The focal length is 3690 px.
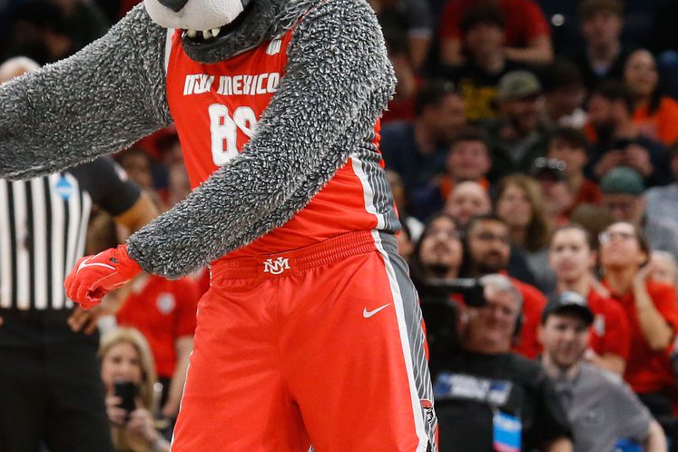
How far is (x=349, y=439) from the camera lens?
7360mm

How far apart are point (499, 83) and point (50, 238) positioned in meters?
8.69

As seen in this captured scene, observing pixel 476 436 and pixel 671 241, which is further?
pixel 671 241

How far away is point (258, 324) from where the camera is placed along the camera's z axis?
741cm

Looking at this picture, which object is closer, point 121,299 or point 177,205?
point 177,205

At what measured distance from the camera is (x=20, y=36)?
20005 mm

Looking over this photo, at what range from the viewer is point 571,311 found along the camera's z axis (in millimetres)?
13916

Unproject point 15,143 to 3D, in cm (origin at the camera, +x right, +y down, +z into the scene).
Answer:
(-71, -18, 808)

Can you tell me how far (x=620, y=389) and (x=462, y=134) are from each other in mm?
4205

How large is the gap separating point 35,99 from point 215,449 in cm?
107

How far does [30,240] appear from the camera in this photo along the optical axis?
11212 mm

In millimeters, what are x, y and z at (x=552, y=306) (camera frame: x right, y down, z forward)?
(809, 305, 14040)

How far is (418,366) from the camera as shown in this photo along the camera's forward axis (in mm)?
7470

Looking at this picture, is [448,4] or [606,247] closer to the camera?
[606,247]

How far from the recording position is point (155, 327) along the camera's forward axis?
15737 millimetres

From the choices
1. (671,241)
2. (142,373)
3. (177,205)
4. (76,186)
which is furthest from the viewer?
(671,241)

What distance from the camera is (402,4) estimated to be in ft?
68.3

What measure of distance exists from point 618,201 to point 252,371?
31.3 ft

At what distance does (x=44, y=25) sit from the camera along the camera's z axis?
19913 millimetres

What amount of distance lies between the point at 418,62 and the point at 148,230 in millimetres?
13259

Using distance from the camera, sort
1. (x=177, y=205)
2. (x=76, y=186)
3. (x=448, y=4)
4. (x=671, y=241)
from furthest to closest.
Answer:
(x=448, y=4)
(x=671, y=241)
(x=76, y=186)
(x=177, y=205)

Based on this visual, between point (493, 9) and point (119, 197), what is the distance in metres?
8.54

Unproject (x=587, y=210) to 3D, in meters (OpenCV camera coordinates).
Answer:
(1.11, -0.07, 16.51)
